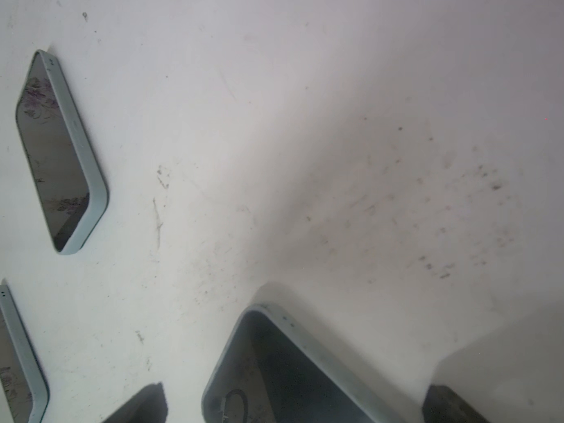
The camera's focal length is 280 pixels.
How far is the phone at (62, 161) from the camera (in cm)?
22.4
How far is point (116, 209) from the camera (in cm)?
19.2
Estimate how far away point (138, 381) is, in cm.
19.0
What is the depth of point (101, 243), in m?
0.204
